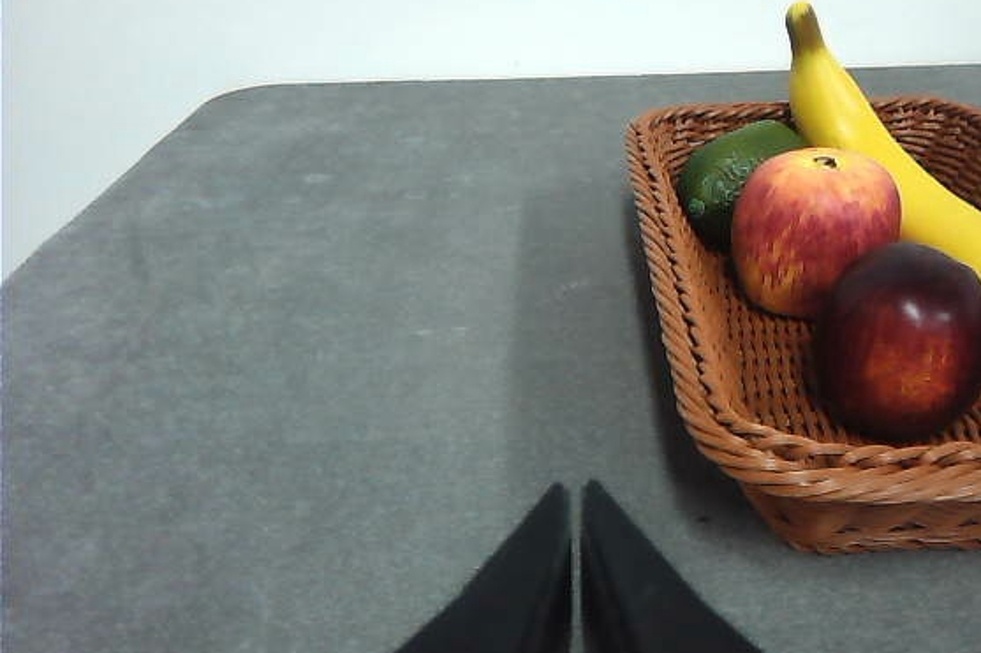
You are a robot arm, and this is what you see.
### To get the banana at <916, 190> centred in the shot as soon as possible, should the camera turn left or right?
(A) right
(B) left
(A)

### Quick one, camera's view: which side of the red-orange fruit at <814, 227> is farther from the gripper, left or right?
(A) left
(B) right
(B)

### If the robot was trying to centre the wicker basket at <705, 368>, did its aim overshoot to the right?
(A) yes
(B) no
(B)

